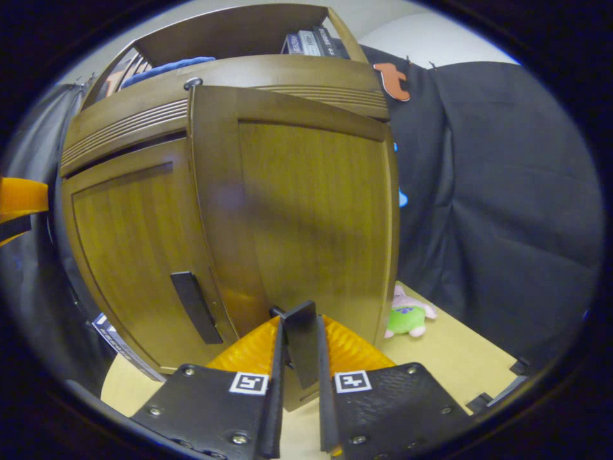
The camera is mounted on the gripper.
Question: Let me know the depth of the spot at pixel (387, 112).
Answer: 25.0 centimeters

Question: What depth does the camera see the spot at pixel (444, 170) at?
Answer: 80.3 centimeters

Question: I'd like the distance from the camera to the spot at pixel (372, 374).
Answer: 6.3 centimeters

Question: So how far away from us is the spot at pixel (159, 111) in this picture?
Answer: 17.3 centimeters

